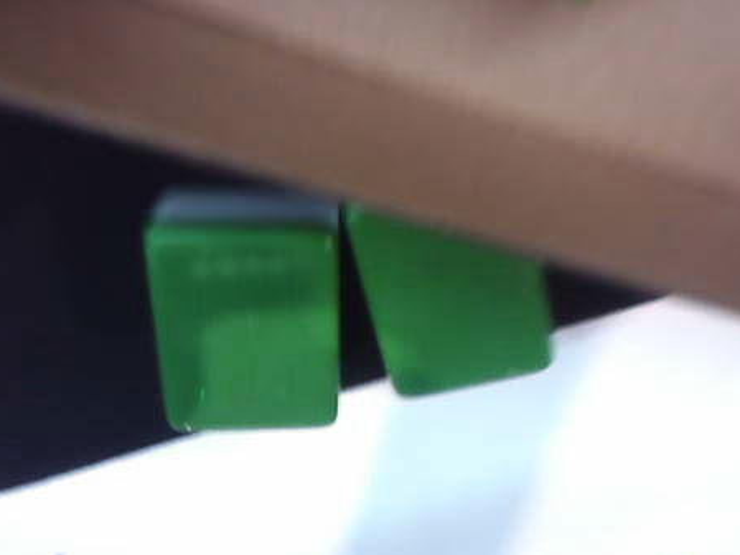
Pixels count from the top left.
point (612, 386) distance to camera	18 cm.
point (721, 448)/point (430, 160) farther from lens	Point (721, 448).
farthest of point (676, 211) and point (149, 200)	Point (149, 200).
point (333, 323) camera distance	14 cm.
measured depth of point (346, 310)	16 cm.
